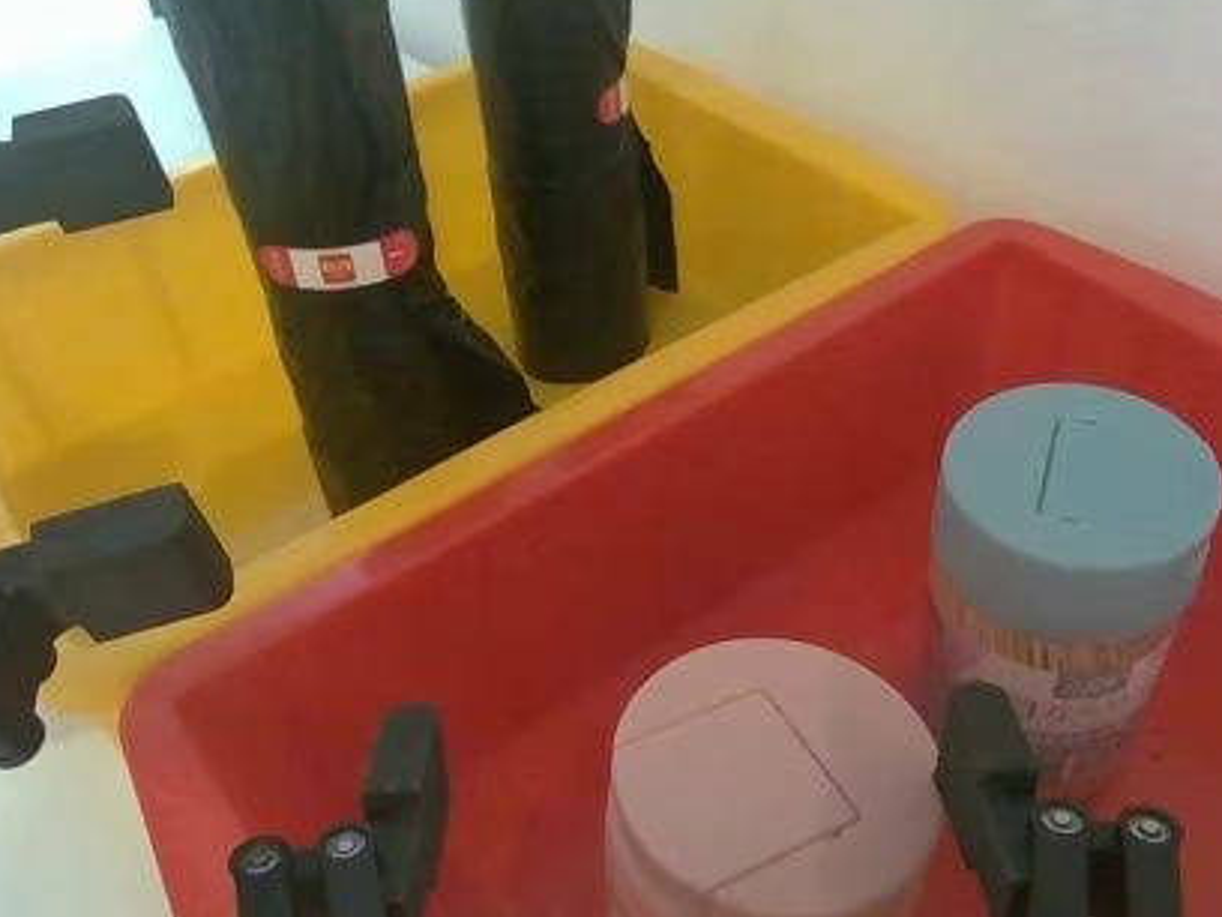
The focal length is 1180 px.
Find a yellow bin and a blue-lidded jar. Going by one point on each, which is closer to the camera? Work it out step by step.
Yellow bin: at (58, 373), depth ≈ 33.6 cm
Blue-lidded jar: at (1082, 495), depth ≈ 20.2 cm
Compare the depths: 20.2 < 33.6
Answer: blue-lidded jar
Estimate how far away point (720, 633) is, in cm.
28.4
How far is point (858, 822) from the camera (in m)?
0.163
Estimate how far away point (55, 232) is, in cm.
31.6
